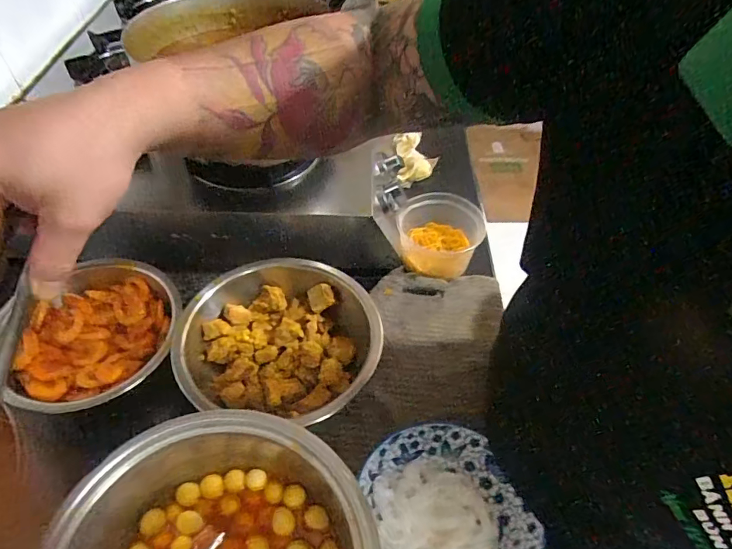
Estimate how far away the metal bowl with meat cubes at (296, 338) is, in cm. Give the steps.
Edges: (171, 342), (383, 342)
Real span ≈ 27.0 cm
Apparent span = 383 - 171 = 212 px
Focal length ≈ 470 px
Distance = focal length * real span / apparent span = 470 * 27.0 / 212 = 59.9 cm
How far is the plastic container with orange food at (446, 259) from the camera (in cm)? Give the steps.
Edges: (398, 234), (486, 234)
Real span ≈ 13.4 cm
Apparent span = 486 - 398 = 88 px
Distance = focal length * real span / apparent span = 470 * 13.4 / 88 = 71.6 cm
